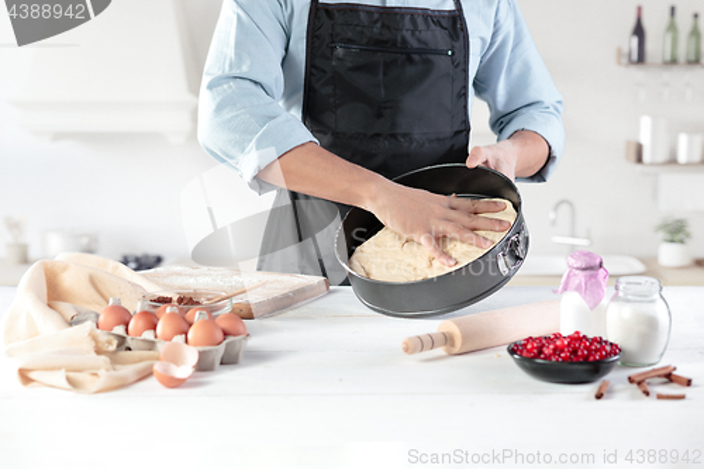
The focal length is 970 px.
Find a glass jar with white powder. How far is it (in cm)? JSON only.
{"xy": [638, 320], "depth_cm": 126.0}
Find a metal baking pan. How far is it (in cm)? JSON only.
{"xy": [449, 282], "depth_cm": 132.7}
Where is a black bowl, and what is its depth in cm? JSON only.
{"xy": [563, 368], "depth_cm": 119.0}
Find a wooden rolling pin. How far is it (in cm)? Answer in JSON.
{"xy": [489, 328], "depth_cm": 134.4}
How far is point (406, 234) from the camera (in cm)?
146.5
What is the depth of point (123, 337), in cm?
130.8
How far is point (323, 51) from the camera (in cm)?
173.0
